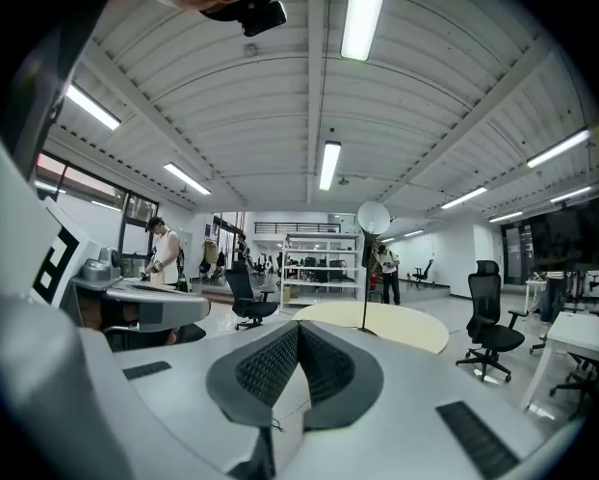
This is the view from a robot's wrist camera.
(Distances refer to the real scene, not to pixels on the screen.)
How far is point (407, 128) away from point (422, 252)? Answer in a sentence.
In the real scene, point (407, 128) and point (422, 252) are separated by 5.08 m, point to point.

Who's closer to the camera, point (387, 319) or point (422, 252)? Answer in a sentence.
Comparing point (387, 319) and point (422, 252), the smaller distance from the camera belongs to point (387, 319).

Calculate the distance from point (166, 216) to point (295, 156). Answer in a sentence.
Measured point to point, point (166, 216) and point (295, 156) are 4.21 m apart.

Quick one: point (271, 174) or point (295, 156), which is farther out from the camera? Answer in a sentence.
Of the pair point (295, 156) and point (271, 174), the one farther out is point (271, 174).

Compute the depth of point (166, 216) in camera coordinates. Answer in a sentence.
The range from the camera to point (166, 216) is 3.56 m.

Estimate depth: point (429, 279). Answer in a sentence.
The range from the camera to point (429, 279) is 4.55 m.

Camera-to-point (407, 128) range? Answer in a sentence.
Relative to the camera, point (407, 128) sits at a depth of 1.49 m.

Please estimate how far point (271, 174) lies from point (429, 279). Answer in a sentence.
Going straight from point (271, 174) to point (429, 279) covers 6.64 m.

